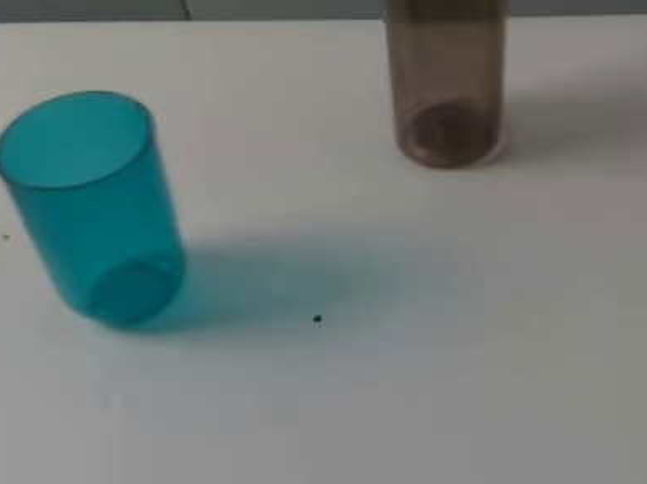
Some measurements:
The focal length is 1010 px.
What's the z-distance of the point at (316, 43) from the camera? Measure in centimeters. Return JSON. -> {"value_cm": 68.6}
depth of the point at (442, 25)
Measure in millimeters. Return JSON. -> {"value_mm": 524}
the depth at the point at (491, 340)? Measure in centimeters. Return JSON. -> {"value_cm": 48.9}
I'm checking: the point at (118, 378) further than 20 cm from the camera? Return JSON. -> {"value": true}
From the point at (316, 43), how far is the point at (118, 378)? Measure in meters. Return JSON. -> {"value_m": 0.290}
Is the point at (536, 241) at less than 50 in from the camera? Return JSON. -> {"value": true}
